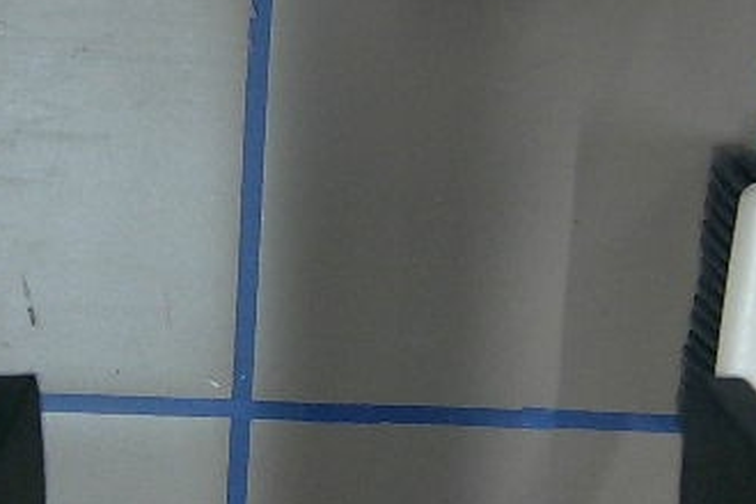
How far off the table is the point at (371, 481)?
It's 0.0 cm up.
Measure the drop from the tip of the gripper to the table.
The drop is 33.3 cm.
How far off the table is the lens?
It's 47.9 cm up.
